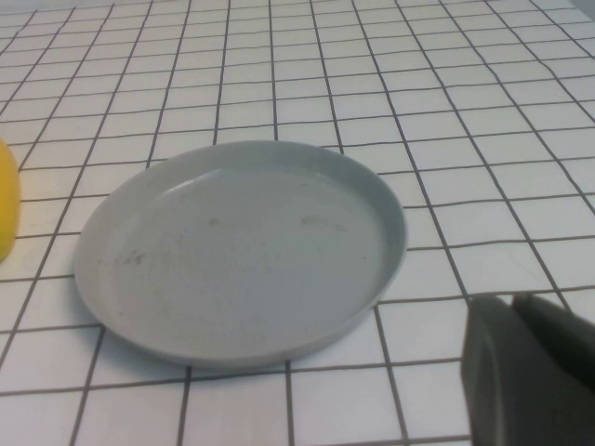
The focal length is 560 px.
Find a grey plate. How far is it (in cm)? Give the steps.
Location: (238, 255)
Edge pixels: (75, 276), (406, 234)
Size in the image = √((406 - 75)² + (276 - 234)²) = 334 px
True size ≈ 18.5 cm
Depth = focal length × true size / size in the image = 560 × 18.5 / 334 = 31.0 cm
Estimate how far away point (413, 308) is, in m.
0.295
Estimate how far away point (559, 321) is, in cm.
9.8
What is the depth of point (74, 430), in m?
0.251
